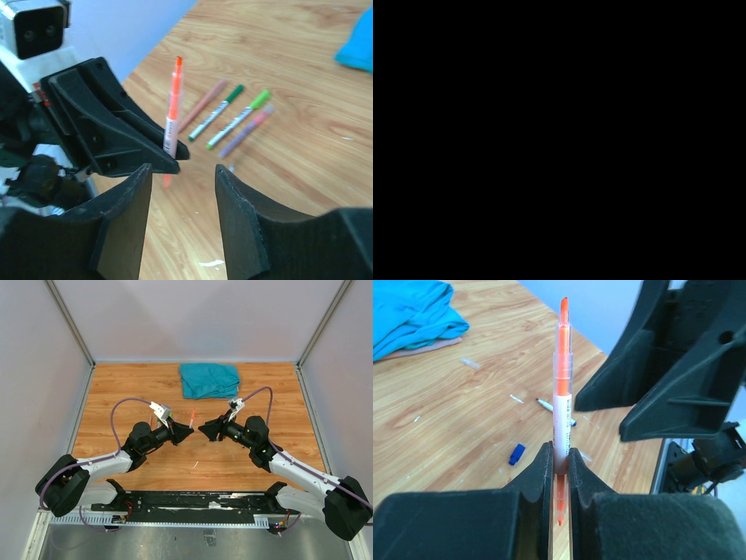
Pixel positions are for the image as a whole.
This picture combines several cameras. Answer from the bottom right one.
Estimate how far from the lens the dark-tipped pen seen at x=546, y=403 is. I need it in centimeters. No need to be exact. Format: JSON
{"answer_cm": 42}
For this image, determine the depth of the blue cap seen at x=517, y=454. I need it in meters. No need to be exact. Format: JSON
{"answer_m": 0.32}
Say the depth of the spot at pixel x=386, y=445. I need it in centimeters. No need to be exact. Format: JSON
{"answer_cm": 26}
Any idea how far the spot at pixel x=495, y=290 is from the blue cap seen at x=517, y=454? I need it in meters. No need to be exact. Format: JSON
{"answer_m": 0.48}
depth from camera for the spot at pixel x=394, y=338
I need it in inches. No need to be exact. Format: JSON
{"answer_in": 12}
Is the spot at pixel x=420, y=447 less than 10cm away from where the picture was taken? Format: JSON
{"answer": false}
